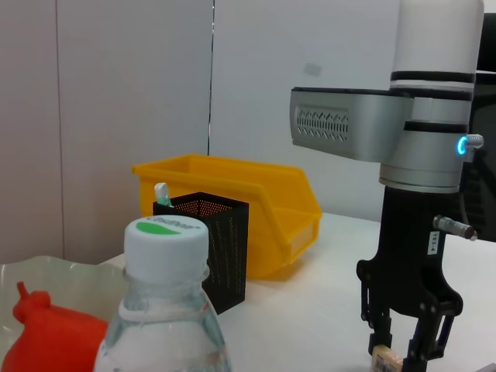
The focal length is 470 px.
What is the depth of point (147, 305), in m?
0.177
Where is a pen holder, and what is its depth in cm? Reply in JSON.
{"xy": [225, 216], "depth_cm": 45.5}
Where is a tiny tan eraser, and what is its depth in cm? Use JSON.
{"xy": [386, 360], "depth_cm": 37.2}
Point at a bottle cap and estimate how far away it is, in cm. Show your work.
Pixel: (166, 247)
Edge pixels: (124, 249), (208, 249)
Apparent size = 208 - 124 = 84 px
Real size: about 3.1 cm
Distance = focal length * real size / apparent size = 470 * 3.1 / 84 = 17.3 cm
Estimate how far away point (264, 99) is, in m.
0.907
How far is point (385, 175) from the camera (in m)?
0.304
